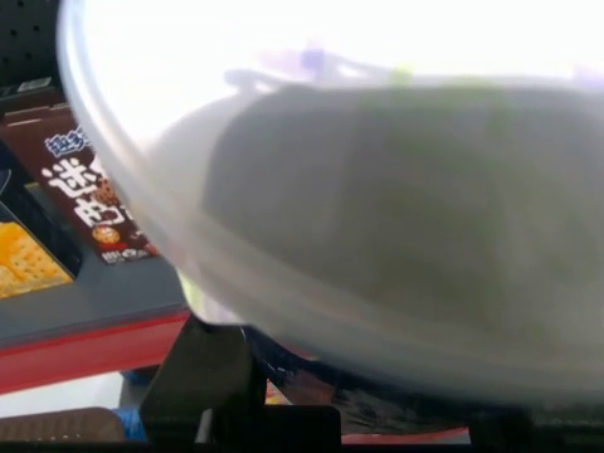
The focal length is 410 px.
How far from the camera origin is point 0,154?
438 millimetres

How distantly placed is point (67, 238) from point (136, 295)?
8.3 centimetres

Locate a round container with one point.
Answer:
(424,227)

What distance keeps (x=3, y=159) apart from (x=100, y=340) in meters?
0.24

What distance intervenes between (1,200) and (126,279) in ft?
0.35

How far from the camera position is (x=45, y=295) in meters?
0.36

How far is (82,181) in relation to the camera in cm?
30.8

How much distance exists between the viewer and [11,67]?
17.92 inches

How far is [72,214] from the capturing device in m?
0.33

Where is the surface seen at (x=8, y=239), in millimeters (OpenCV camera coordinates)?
(-224, 10, 327)

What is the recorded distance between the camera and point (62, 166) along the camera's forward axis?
299mm

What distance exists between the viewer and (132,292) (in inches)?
13.95

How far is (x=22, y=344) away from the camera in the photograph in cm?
33.8

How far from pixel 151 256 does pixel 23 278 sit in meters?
0.10

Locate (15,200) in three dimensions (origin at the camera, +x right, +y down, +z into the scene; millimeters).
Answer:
(-213, -19, 318)
